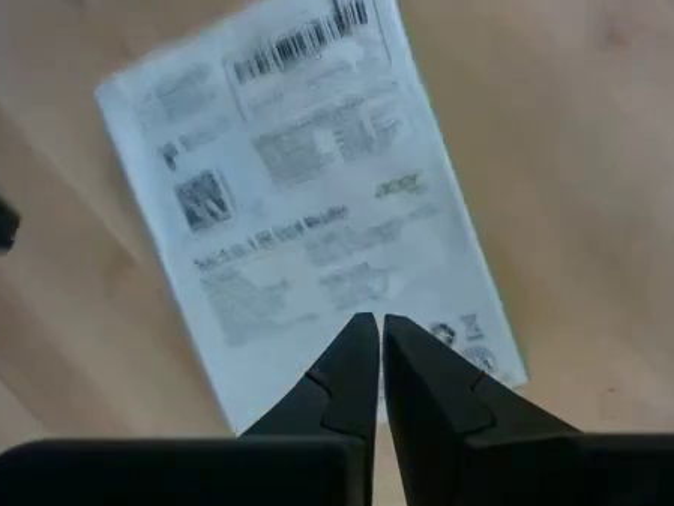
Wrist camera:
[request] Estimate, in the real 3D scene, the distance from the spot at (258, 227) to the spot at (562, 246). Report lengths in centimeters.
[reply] 8.1 cm
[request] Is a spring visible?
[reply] no
